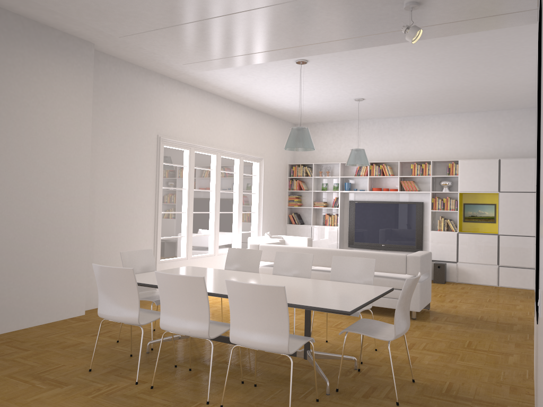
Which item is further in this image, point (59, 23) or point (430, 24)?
point (59, 23)

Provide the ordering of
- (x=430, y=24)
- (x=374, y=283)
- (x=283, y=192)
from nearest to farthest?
(x=430, y=24) < (x=374, y=283) < (x=283, y=192)

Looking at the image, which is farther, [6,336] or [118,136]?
[118,136]

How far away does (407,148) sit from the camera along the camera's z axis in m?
10.4

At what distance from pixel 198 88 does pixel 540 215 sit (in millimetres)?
6868

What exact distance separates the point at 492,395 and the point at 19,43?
5.79 meters

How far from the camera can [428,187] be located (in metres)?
10.1

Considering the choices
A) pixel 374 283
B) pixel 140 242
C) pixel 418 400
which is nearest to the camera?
pixel 418 400

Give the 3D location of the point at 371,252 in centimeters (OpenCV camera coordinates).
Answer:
(137, 81, 643)

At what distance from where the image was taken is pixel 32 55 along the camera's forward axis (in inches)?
210

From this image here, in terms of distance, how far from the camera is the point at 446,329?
574cm

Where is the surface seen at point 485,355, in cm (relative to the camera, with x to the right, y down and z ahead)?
(216, 163, 474)

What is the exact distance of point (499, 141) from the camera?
9503mm

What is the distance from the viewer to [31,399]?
3425 millimetres

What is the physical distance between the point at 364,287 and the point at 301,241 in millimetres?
5068

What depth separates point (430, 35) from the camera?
16.6 feet

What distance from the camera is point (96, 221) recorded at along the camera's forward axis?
6.39m

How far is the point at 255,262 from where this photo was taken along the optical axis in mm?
5532

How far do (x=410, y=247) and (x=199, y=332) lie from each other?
7501 millimetres

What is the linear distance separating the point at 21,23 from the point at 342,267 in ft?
14.6

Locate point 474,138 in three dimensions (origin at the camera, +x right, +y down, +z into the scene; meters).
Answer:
(4.21, -1.15, 9.73)

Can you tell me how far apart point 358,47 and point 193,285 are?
3.50 meters

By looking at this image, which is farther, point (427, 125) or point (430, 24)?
point (427, 125)
